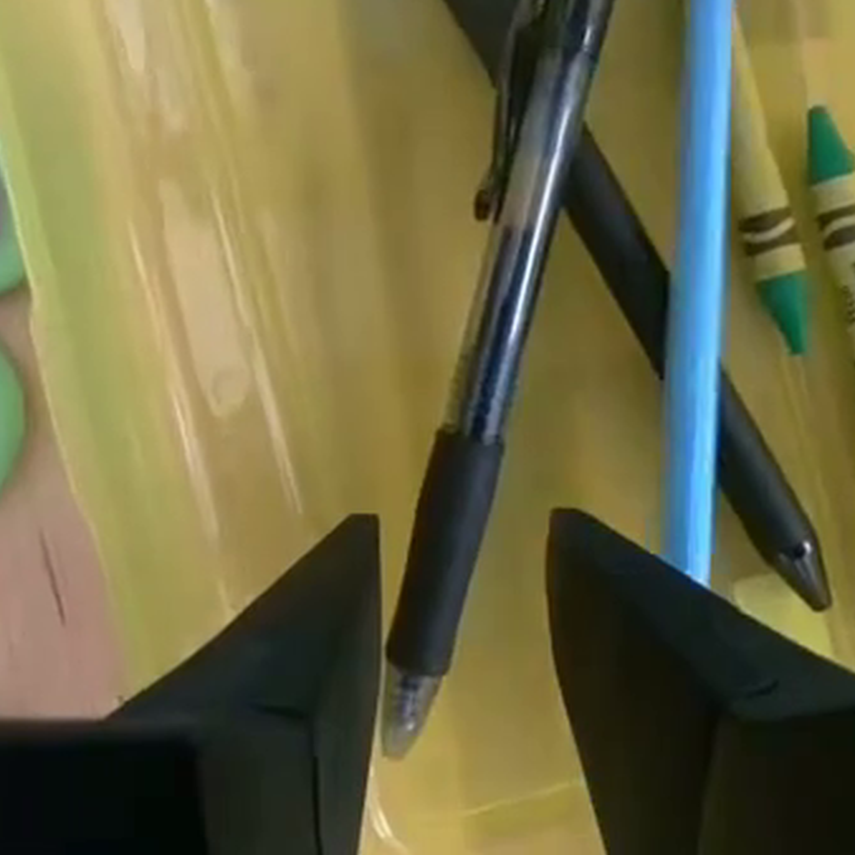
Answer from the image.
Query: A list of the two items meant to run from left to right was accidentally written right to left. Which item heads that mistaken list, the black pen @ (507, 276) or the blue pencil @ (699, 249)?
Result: the blue pencil
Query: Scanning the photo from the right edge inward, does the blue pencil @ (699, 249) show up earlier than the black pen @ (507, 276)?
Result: yes
